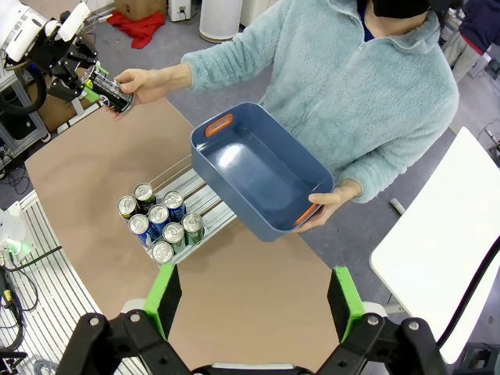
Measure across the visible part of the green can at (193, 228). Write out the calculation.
True size ≈ 4.8 cm
Edge pixels: (184, 231), (203, 226)
Apparent size = √((203 - 184)² + (231 - 226)²) = 20 px
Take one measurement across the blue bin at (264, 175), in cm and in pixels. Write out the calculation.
True size ≈ 30.0 cm
Edge pixels: (209, 120), (307, 218)
Apparent size = √((307 - 209)² + (218 - 120)²) = 139 px
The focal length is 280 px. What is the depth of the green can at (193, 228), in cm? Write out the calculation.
Distance from the camera = focal length · true size / apparent size = 280 · 4.8 / 20 = 67.2 cm
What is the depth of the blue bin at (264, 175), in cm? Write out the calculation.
Distance from the camera = focal length · true size / apparent size = 280 · 30.0 / 139 = 60.4 cm
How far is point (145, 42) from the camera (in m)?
2.348
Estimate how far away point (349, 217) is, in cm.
192.6
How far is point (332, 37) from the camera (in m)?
0.541
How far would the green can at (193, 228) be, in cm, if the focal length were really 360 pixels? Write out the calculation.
Distance from the camera = focal length · true size / apparent size = 360 · 4.8 / 20 = 86.4 cm
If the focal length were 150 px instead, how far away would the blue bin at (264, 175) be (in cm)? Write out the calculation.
Distance from the camera = focal length · true size / apparent size = 150 · 30.0 / 139 = 32.4 cm
